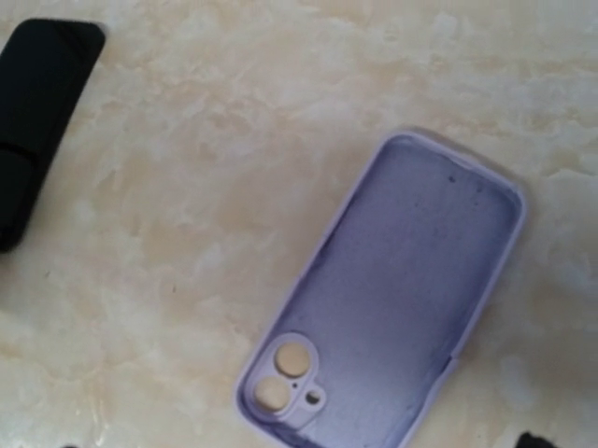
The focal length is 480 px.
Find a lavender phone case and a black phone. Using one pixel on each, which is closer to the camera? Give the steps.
Lavender phone case: at (385, 303), depth ~ 20.9 cm
Black phone: at (49, 56), depth ~ 26.8 cm
Depths: 20.9 < 26.8
Closer: lavender phone case
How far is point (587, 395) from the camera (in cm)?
18.7
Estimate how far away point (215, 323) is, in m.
0.216
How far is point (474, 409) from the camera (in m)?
0.193
